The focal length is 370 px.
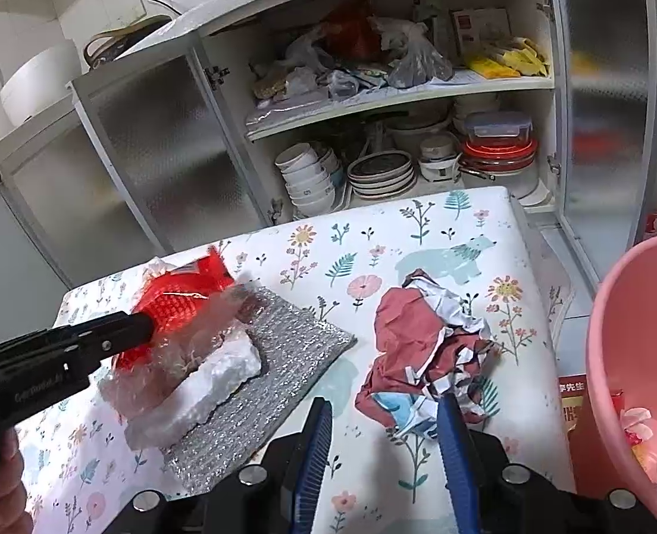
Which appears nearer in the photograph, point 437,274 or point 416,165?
point 437,274

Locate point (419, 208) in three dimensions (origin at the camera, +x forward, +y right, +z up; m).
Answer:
(0.268, 0.067, 0.045)

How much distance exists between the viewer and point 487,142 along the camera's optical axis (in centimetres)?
85.9

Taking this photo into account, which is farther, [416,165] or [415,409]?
[416,165]

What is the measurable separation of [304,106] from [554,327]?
2.688 ft

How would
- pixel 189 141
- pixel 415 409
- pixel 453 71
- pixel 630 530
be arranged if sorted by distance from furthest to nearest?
pixel 453 71
pixel 189 141
pixel 415 409
pixel 630 530

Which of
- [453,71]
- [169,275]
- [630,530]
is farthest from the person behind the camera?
[453,71]

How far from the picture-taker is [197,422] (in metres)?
0.182

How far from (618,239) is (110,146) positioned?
0.862 meters

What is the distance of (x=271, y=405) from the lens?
18.8cm

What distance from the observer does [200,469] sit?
16.1cm

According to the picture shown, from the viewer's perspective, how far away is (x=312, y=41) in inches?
32.42

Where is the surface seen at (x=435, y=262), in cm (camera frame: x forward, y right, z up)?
(23.2, 7.0, 0.4)

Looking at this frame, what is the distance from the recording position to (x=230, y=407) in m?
0.191

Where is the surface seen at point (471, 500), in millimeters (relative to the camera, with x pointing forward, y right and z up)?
(63, 30, -50)

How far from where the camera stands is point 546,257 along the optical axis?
0.276 metres

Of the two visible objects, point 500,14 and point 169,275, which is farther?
point 500,14

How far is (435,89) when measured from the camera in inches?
30.20

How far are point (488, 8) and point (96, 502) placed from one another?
4.389ft

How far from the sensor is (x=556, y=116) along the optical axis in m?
0.680

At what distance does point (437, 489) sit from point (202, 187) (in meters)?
0.739

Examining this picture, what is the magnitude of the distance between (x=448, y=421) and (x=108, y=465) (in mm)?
238

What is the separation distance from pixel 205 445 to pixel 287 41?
1289mm
